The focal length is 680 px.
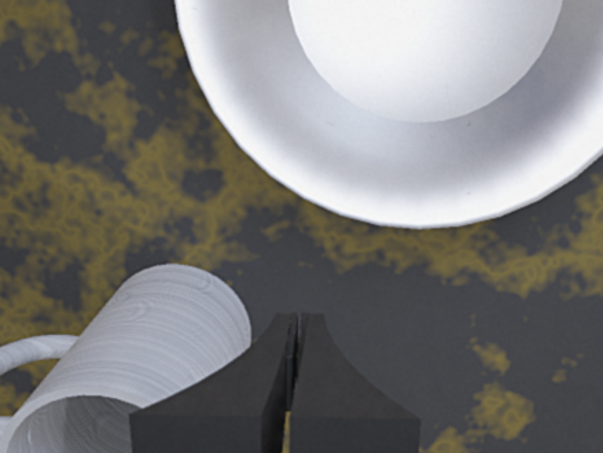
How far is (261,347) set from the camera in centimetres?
14.7

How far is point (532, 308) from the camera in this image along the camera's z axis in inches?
11.72

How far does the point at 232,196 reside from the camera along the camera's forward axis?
29.2 cm

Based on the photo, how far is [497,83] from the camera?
265 millimetres

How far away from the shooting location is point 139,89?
28.1 cm

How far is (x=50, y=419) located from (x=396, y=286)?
0.15 m

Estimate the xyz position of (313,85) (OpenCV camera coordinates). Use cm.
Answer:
(0.5, -5.5, 26.9)

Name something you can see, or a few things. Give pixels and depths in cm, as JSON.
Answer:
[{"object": "mug", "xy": [114, 358], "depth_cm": 22.2}, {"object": "plate", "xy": [430, 28], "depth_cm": 26.1}]

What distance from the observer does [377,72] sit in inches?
10.54

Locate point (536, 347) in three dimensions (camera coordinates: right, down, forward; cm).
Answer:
(10.7, 5.5, 30.3)

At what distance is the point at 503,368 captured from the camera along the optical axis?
0.31 meters

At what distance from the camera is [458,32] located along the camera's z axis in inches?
10.27
